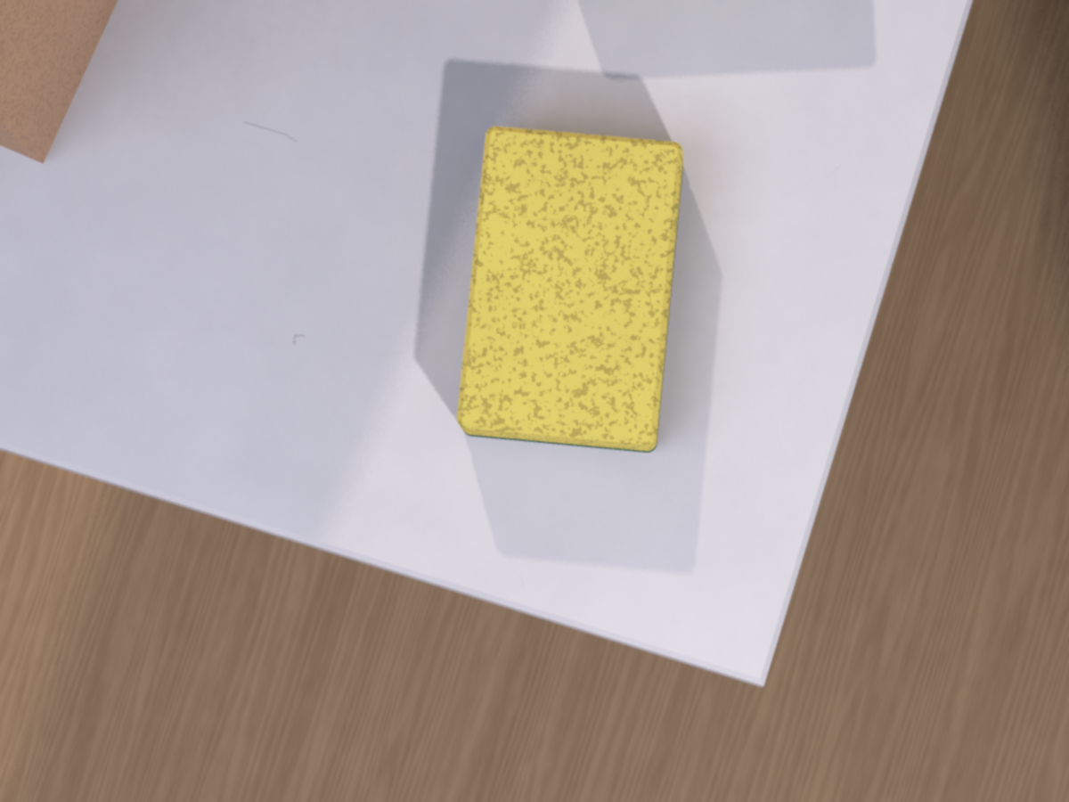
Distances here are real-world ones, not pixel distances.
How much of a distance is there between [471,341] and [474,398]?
20 mm

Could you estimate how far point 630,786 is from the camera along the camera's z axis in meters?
1.95

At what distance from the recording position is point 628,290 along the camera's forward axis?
113.7 cm

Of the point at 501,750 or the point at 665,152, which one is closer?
the point at 665,152

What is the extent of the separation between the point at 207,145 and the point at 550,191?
13.4cm

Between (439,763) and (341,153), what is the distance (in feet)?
2.75

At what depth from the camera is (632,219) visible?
114.0 cm

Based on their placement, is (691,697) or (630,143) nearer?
(630,143)

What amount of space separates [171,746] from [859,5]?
93.3 cm

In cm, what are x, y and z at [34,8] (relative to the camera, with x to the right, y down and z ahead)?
(-17.1, -13.4, 109.4)

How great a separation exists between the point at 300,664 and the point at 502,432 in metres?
0.85

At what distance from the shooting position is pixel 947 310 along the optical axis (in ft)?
6.48

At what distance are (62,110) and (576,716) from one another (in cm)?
85.6

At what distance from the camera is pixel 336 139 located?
1181mm

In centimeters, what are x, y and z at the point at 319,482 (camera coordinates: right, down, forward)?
(-7.8, 3.0, 116.6)

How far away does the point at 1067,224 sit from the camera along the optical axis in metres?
1.98

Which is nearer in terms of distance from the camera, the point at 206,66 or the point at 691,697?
the point at 206,66

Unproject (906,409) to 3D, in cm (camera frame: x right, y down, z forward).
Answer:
(22.8, 0.5, 197.0)

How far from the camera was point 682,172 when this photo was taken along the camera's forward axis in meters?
1.17

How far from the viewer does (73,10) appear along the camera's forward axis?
114.0 centimetres

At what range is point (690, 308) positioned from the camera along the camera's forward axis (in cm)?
116.7
